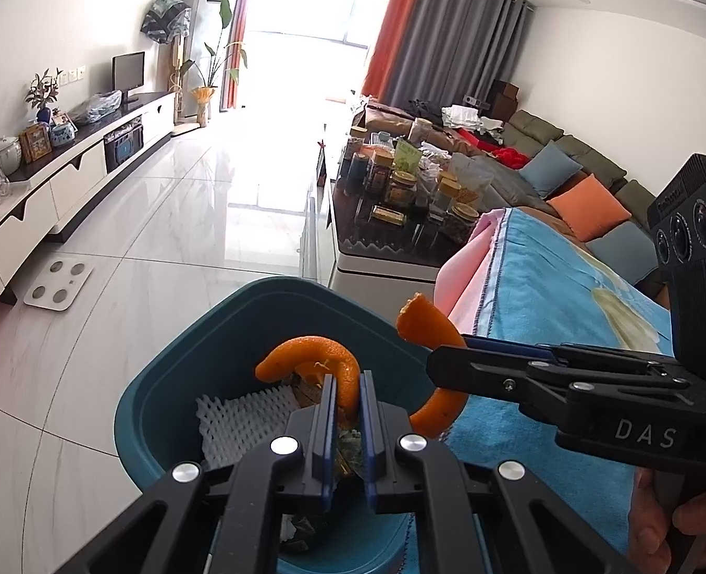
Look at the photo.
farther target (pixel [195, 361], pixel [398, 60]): pixel [398, 60]
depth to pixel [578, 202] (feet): 5.1
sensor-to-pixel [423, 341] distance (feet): 0.5
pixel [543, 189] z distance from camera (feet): 5.9
